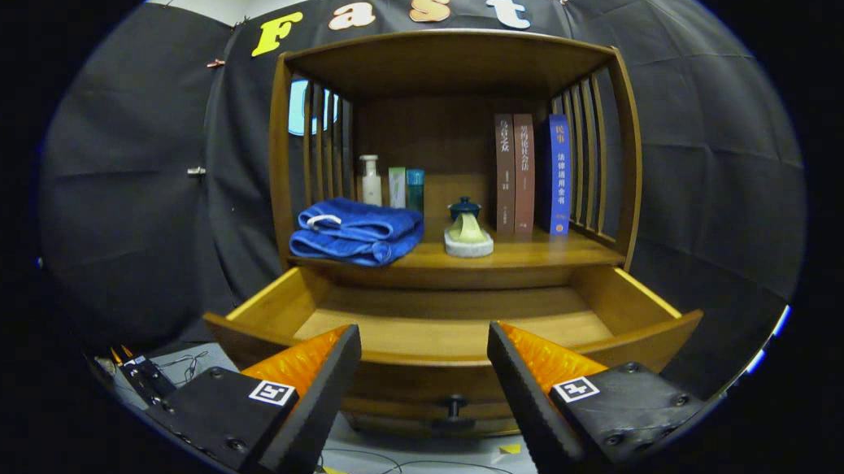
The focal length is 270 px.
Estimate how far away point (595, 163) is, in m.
0.428
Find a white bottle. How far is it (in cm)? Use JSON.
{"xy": [371, 180], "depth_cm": 57.5}
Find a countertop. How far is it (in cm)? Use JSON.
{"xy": [524, 253], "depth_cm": 37.8}
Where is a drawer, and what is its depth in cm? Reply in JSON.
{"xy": [634, 304], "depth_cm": 25.3}
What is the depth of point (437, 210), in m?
0.686
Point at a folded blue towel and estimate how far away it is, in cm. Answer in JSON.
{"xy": [355, 231], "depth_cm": 37.5}
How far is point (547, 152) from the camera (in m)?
0.473
